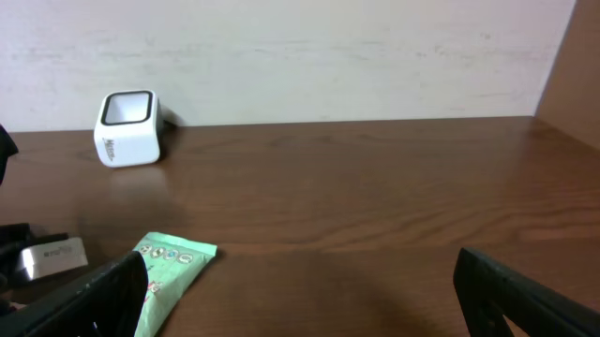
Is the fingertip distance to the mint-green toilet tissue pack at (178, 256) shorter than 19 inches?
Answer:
Yep
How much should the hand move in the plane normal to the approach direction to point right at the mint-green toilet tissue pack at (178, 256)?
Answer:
Left 4.3 inches / down 4.7 inches
